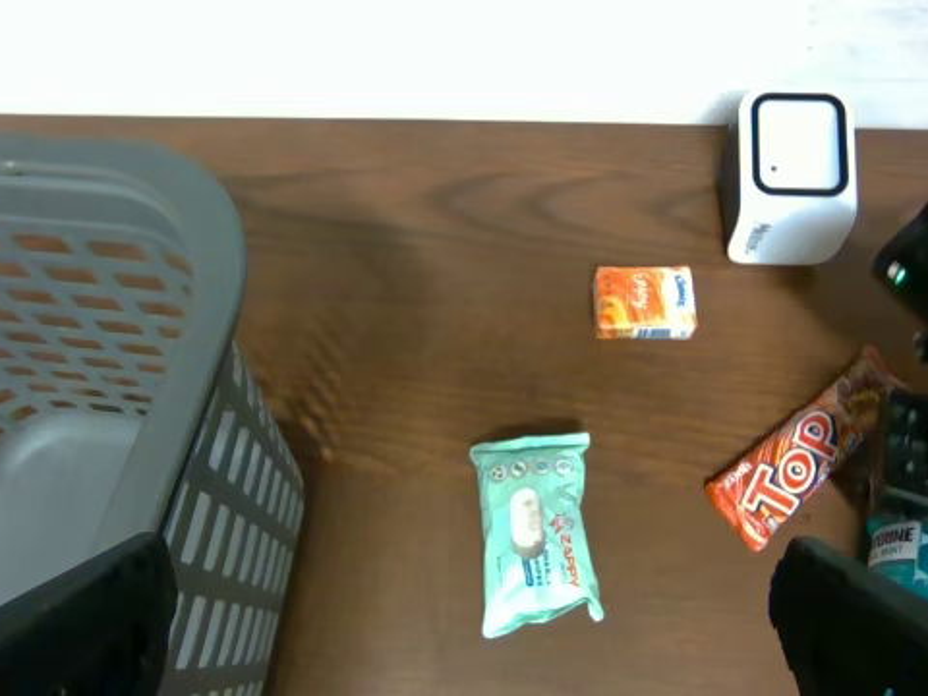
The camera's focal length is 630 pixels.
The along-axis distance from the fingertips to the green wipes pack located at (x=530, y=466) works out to 27.8cm.
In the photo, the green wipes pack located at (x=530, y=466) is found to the right of the gripper.
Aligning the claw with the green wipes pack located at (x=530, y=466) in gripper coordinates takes 4.3cm right and 18.7cm down.
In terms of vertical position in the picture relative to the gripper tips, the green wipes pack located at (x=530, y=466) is further up.
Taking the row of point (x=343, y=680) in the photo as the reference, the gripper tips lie above it.
